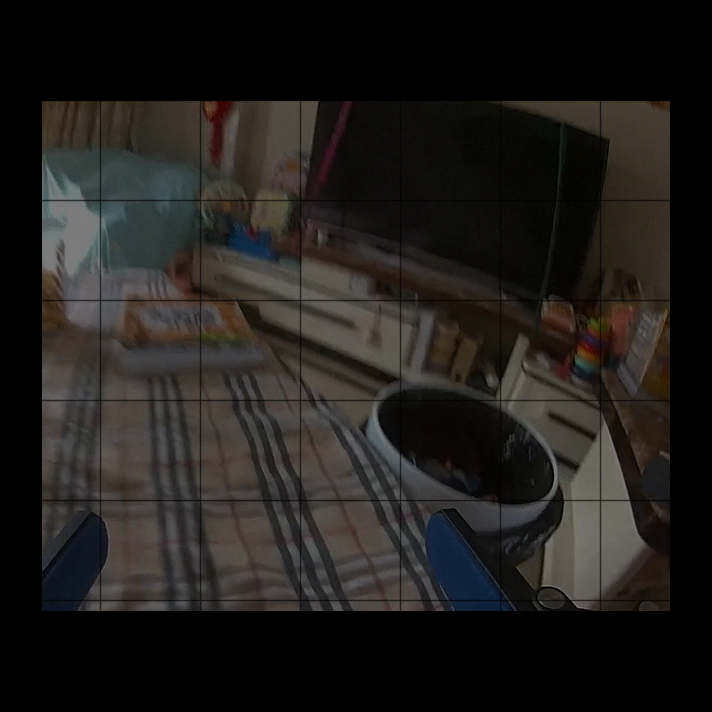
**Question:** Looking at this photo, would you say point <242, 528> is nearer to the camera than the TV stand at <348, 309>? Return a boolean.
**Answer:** True

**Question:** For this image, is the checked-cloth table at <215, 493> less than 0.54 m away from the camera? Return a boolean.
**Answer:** True

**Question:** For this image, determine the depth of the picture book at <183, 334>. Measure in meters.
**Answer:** 0.437 m.

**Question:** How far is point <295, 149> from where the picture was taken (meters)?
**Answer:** 1.897 m.

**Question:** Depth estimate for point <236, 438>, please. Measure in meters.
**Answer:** 0.315 m.

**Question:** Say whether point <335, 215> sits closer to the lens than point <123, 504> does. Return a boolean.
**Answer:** False

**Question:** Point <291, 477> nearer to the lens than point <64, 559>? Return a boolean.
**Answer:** False

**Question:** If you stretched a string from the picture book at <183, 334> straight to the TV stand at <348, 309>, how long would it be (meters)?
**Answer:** 1.167 m.

